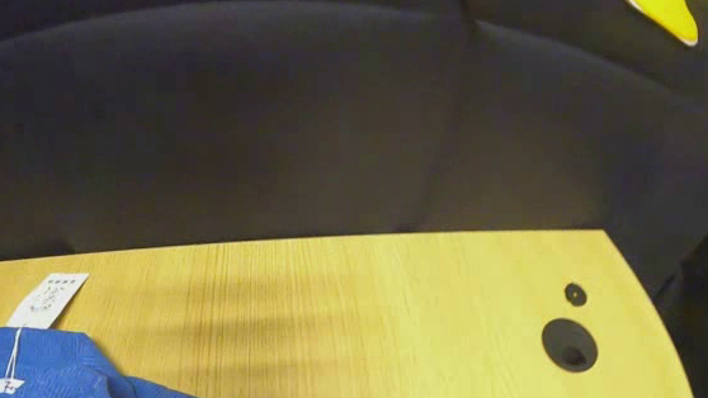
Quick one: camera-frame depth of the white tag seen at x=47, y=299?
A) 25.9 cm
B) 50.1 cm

A) 25.9 cm

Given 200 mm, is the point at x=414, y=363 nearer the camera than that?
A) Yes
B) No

B) No

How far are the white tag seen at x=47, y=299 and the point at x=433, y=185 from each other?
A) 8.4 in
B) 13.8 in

B) 13.8 in

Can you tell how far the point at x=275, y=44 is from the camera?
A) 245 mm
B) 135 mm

A) 245 mm

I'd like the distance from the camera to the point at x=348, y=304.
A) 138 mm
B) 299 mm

B) 299 mm

